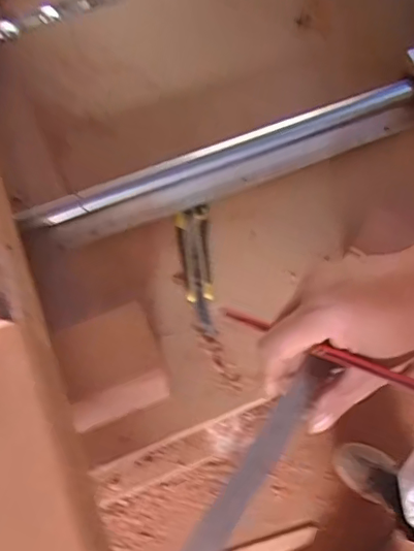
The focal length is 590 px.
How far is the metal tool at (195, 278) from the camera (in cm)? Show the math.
Edge pixels: (199, 205), (207, 334)
Physical size across the line of sight: about 15.9 cm
Size in the image = sqrt((207 - 199)^2 + (334 - 205)^2) = 129 px
Distance = focal length * physical size / size in the image = 590 * 15.9 / 129 = 72.7 cm
